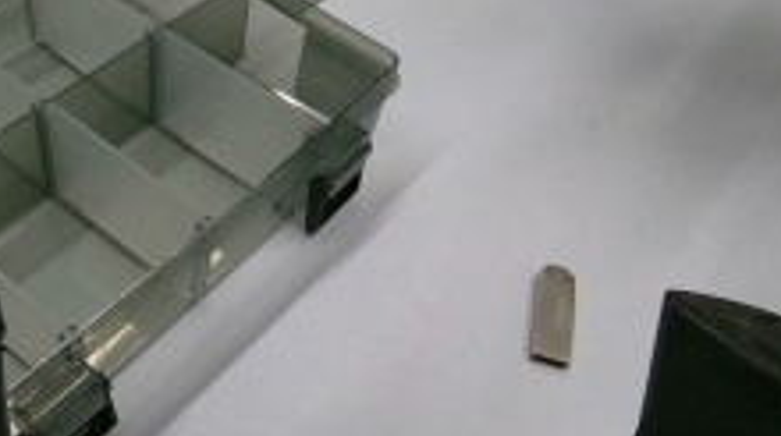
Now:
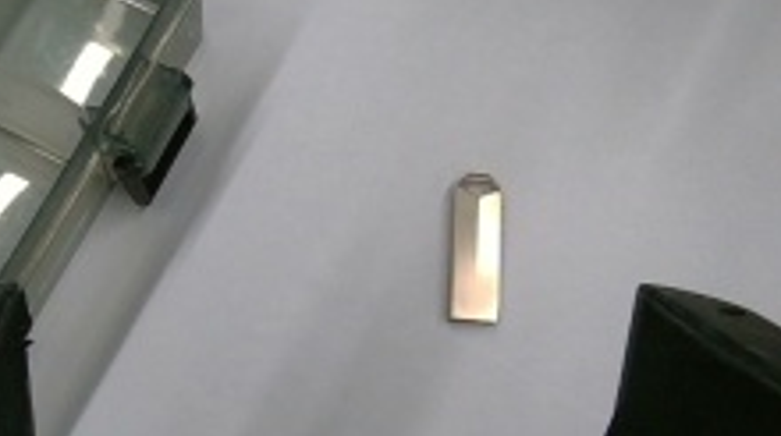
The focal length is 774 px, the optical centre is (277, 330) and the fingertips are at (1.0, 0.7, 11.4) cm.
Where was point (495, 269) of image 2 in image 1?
[568, 330]
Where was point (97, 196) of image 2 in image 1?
[279, 219]
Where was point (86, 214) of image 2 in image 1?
[270, 228]
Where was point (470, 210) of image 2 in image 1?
[551, 288]
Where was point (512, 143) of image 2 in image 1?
[584, 252]
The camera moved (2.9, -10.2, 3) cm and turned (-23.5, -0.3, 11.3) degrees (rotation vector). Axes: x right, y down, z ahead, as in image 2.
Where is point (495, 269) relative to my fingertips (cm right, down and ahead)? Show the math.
Same point in image 1: (568, 330)
Lens distortion: small
With the camera's turn undone = (568, 330) rotated by (23.5, 0.3, -11.3) degrees = (564, -72)
Disparity in y = -72 − 269 = -341 px
Pixels from centre = -72 − 330 = -402 px
Depth = (focal length × move down − pixels from centre × move ahead) ÷ disparity = (774 × (-10.2) − (-402) × 3) ÷ (-341) = (-7894.8 − (-1206)) ÷ (-341) = -6688.8 ÷ (-341) = 19.6 cm
Right of the camera = (x − centre x) × depth ÷ focal length = (495 − 277) × 19.6 ÷ 774 = 5.5 cm
Down from the camera = (y − centre y) × depth ÷ focal length = (269 − 330) × 19.6 ÷ 774 = -1.5 cm
From the fingertips = (right, down, depth) − fingertips = (5.5, -1.5, 19.6) − (1.0, 0.7, 11.4) = (4.5, -2.2, 8.2) cm
Would closing now pinch that exact spot? no
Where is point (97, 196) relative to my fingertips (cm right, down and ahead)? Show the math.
Same point in image 1: (279, 219)
Lens distortion: small
With the camera's turn undone = (279, 219) rotated by (23.5, 0.3, -11.3) degrees = (223, -143)
Disparity in y = -143 − 196 = -339 px
Pixels from centre = -143 − 330 = -473 px
Depth = (focal length × move down − pixels from centre × move ahead) ÷ disparity = (774 × (-10.2) − (-473) × 3) ÷ (-339) = (-7894.8 − (-1419)) ÷ (-339) = -6475.8 ÷ (-339) = 19.1 cm
Right of the camera = (x − centre x) × depth ÷ focal length = (97 − 277) × 19.1 ÷ 774 = -4.4 cm
Down from the camera = (y − centre y) × depth ÷ focal length = (196 − 330) × 19.1 ÷ 774 = -3.3 cm
From the fingertips = (right, down, depth) − fingertips = (-4.4, -3.3, 19.1) − (1.0, 0.7, 11.4) = (-5.4, -4.0, 7.7) cm
Would closing now pinch that exact spot? no
